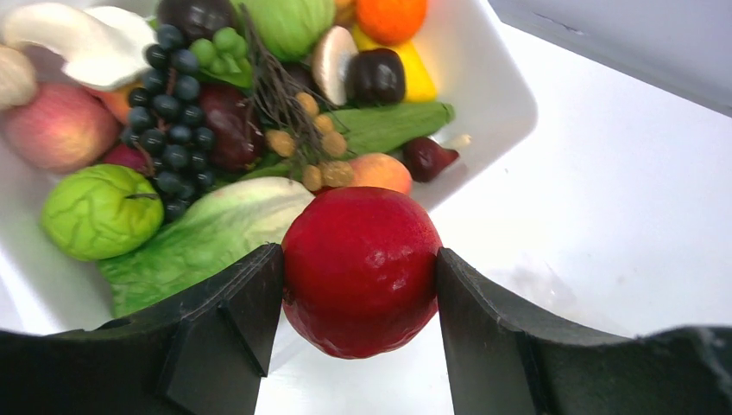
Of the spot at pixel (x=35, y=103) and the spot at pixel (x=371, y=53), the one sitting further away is the spot at pixel (x=371, y=53).
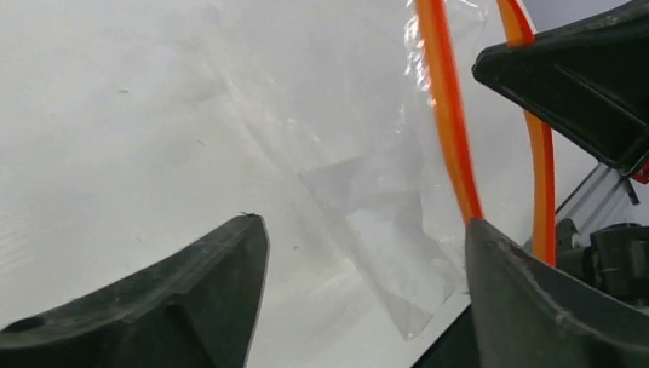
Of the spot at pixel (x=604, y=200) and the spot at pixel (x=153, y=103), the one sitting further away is the spot at pixel (x=604, y=200).
